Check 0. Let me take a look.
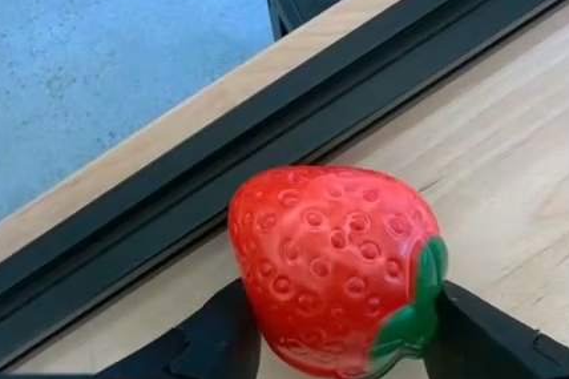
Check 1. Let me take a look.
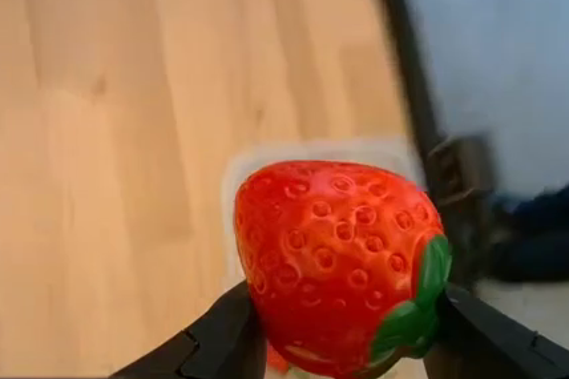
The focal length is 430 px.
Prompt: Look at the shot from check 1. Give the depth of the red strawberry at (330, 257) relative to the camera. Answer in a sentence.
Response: Looking through the camera, the red strawberry at (330, 257) is about 78 millimeters away.

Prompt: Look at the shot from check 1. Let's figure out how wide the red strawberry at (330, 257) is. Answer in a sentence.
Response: The true width of the red strawberry at (330, 257) is 41 millimeters.

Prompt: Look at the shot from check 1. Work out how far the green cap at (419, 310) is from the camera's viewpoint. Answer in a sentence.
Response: The distance between the lens and the green cap at (419, 310) is 81 millimeters.

